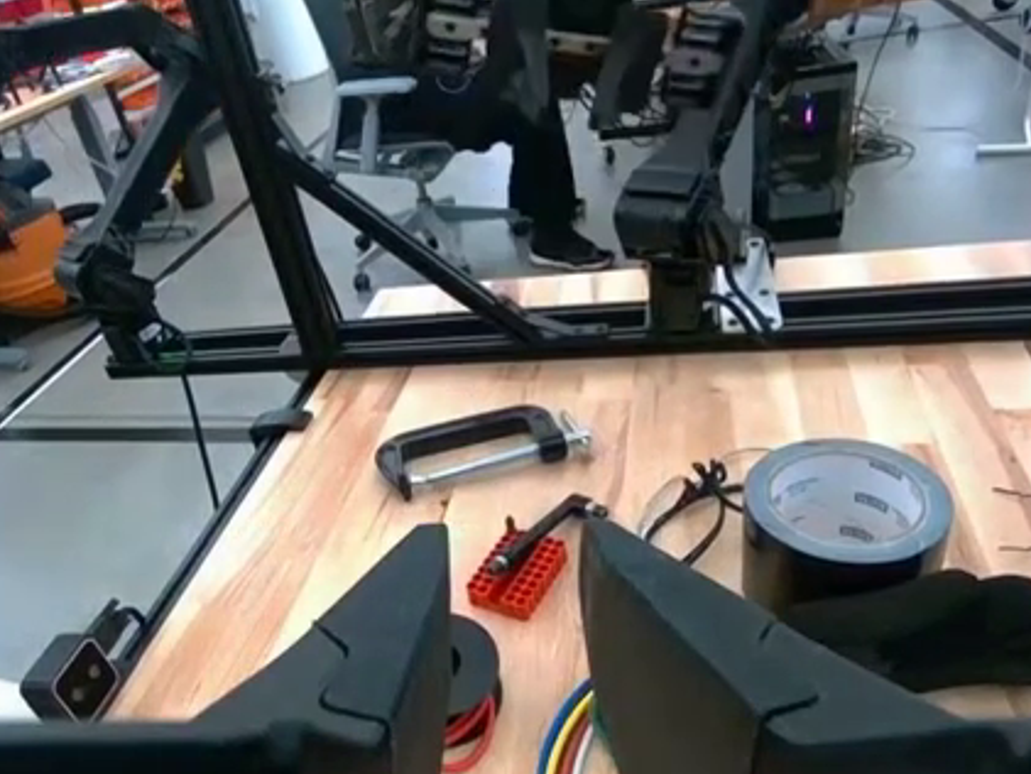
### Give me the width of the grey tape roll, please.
My estimate is 0.108 m.

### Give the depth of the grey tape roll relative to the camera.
The camera is 0.488 m from the grey tape roll.

